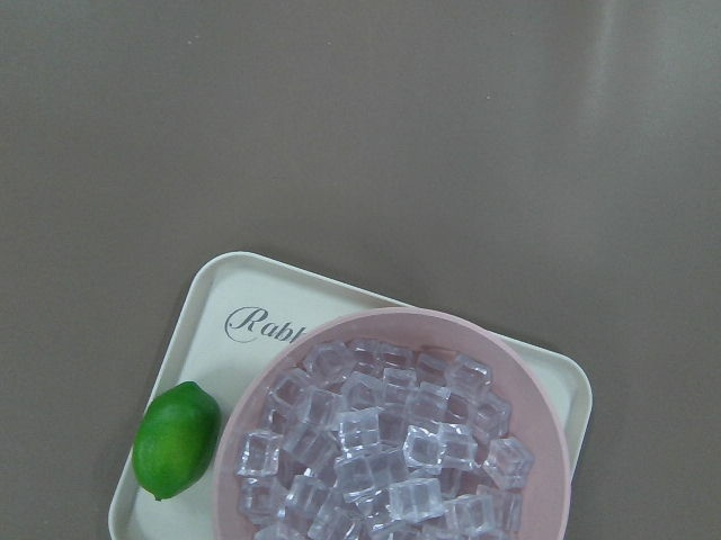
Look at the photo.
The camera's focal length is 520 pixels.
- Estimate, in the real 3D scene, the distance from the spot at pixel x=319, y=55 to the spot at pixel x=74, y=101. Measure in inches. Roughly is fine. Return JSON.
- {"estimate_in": 7}
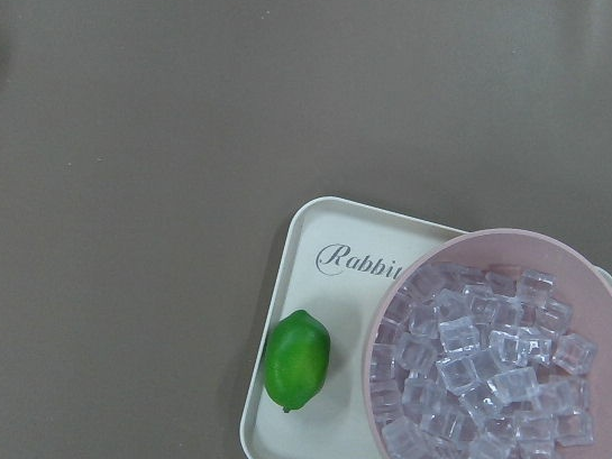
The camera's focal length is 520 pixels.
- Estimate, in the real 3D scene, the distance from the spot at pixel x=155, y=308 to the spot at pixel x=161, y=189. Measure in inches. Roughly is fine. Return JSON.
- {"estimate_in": 4}
